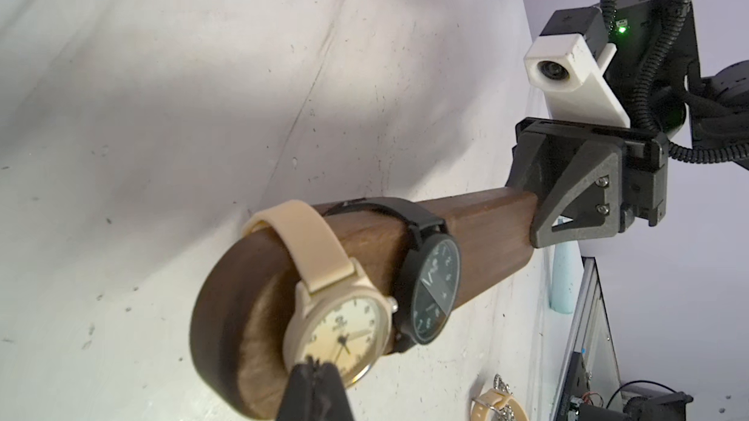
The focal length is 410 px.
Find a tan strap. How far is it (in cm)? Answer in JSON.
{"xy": [318, 255], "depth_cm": 10.9}
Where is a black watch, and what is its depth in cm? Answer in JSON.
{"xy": [427, 279], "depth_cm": 14.7}
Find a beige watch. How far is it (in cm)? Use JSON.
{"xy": [342, 320], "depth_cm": 10.6}
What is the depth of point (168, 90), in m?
0.184
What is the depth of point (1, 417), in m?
0.131
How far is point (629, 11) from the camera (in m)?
0.314
